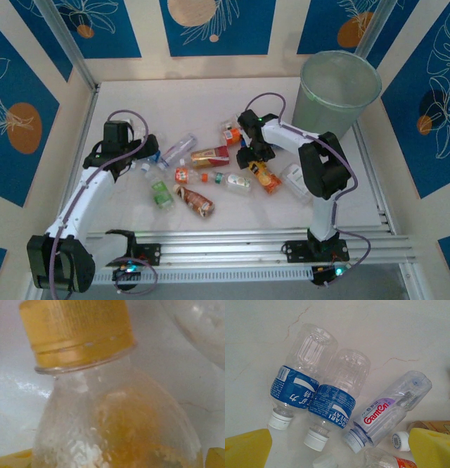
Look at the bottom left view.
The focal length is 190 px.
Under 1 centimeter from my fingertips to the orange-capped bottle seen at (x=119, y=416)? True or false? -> False.
